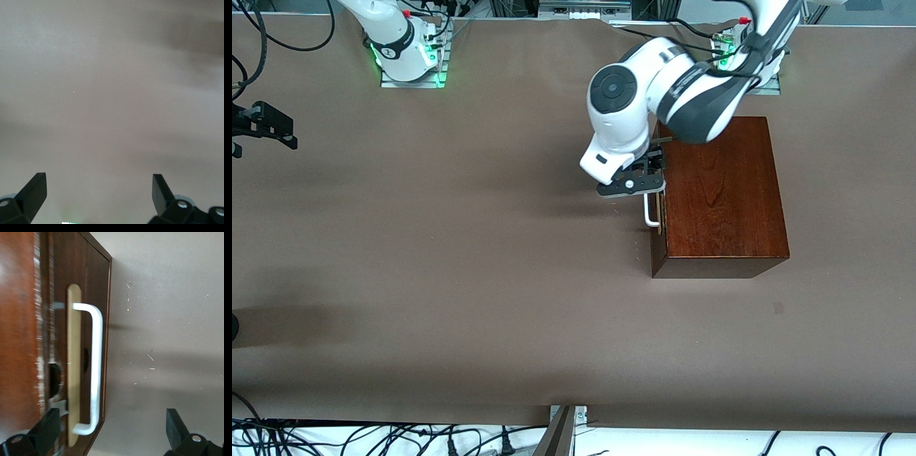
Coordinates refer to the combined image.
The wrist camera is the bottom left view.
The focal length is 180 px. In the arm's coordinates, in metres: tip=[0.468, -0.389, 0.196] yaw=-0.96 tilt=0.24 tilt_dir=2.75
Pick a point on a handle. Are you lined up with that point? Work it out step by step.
Handle: at (95, 367)
Where the gripper would land: (140, 355)
Offset right in the image: about -0.032 m
Offset up in the image: about 0.028 m, after correcting for the viewing angle (in raw pixels, the point is below the landing spot)
Image right, in the arm's axes = (cos(yaw), sin(yaw)) = (cos(-0.96), sin(-0.96)) = (0.574, -0.819)
Image up, in the arm's axes = (-sin(yaw), cos(yaw)) = (0.819, 0.574)
Move = offset right * image right + offset up * image up = -0.032 * (0.574, -0.819) + 0.028 * (0.819, 0.574) = (0.005, 0.042) m
Goal = tip + move = (0.468, -0.389) + (0.005, 0.042) = (0.473, -0.347) m
Length of the move = sqrt(0.005^2 + 0.042^2) = 0.042 m
Lined up (within 0.02 m)? 0.042 >= 0.02, so no
